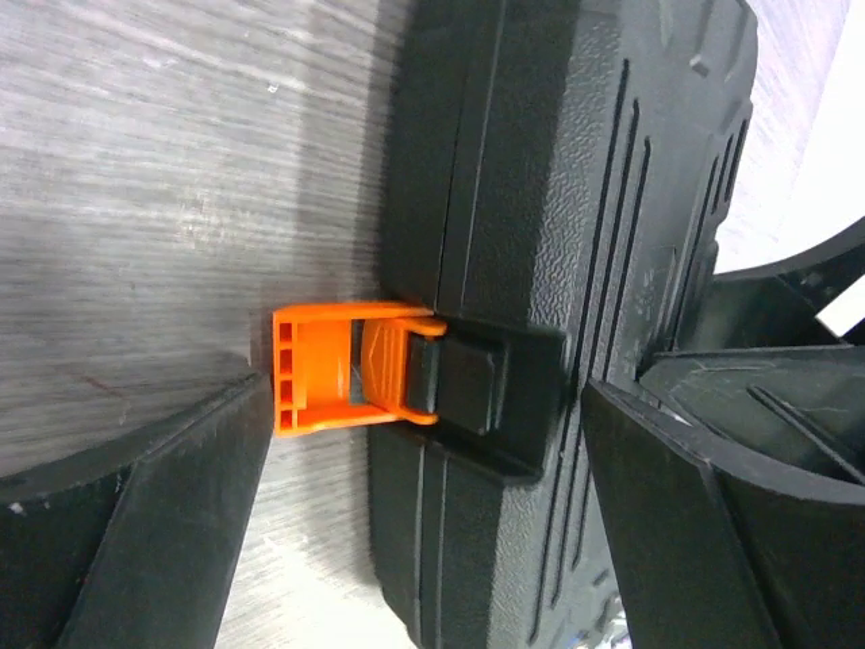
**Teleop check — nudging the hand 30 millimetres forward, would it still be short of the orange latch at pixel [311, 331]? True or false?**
false

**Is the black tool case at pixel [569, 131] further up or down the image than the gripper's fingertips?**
up

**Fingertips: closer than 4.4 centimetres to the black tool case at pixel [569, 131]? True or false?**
false

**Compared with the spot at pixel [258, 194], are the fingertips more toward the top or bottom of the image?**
bottom

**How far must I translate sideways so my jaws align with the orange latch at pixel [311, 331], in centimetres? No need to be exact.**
3 centimetres left

